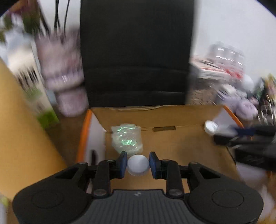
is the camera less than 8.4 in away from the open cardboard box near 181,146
nope

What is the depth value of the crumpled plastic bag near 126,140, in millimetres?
229

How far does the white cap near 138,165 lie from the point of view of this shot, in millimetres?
129

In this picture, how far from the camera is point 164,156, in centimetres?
25.4

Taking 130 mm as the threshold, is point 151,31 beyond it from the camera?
yep

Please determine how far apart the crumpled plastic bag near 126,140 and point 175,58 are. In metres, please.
0.206

